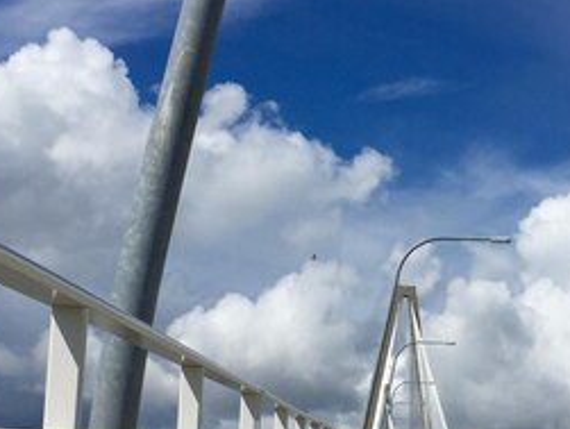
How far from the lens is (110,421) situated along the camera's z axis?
20.0 ft

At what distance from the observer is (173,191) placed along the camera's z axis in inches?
266

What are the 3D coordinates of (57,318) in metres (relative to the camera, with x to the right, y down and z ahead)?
(-0.60, 0.28, 3.29)

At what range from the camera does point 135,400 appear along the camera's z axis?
6.15m

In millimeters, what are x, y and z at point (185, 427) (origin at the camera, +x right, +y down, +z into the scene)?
(-428, 917, 5239)

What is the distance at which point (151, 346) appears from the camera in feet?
14.8

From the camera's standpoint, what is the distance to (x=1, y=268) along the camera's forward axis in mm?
2854

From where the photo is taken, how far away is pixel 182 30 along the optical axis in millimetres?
7126

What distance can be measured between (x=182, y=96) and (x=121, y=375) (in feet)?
5.63

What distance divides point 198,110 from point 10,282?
162 inches

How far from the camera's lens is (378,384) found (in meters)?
70.6

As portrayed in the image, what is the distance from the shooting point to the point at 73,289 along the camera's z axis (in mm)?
3220

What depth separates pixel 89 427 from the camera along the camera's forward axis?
634cm

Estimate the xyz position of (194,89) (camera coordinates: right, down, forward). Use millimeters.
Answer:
(-507, -697, 7000)
